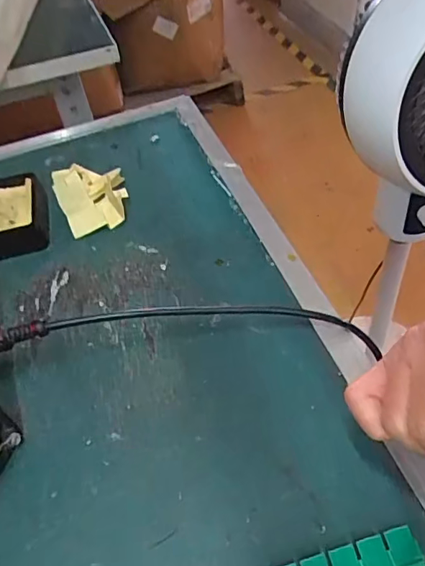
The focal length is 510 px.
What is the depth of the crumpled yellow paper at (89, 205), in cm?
42.1
